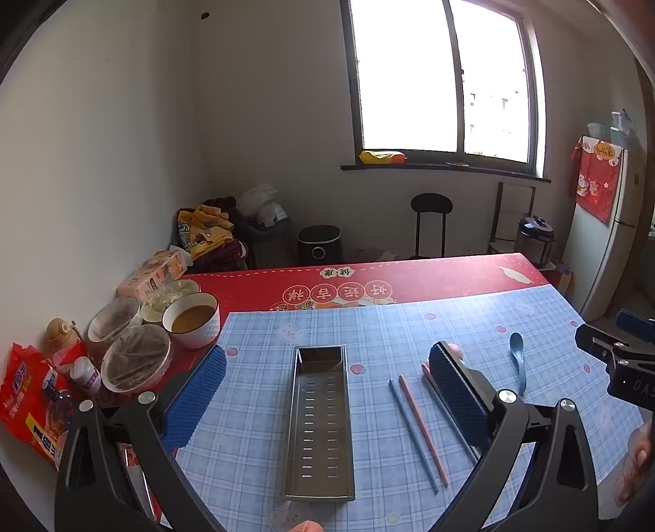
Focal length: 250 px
Q: The surface at (531, 304) or the surface at (333, 432): which one is farther away from the camera? Tell me briefly.
A: That's the surface at (531, 304).
Q: Depth-wise, how much farther is the surface at (127, 273) than the surface at (199, 314) (centimeters)? Tell me briefly.
A: Around 11.8 cm, I think.
Q: Please compare the surface at (139, 264) and the surface at (355, 246) and say which is nearer to the camera. Tell me briefly.
A: That would be the surface at (139, 264).
Q: Measure the straight-line distance from the surface at (355, 246) to the surface at (531, 304). In centimeters, please. Tell me briefly.
A: Straight line: 109.7 cm.
Q: Say the depth of the surface at (399, 173). In centimeters, please. Tell me briefly.
A: I'd estimate 129.4 cm.
Q: Report the point-to-point distance between the surface at (333, 432) and the surface at (127, 273). In centimeters, please. Tell me briefly.
A: Around 81.6 cm.
Q: Report the point-to-point distance between the surface at (199, 314) and the surface at (139, 264). In centimeters, please. Tell me briefly.
A: My estimate is 43.7 cm.
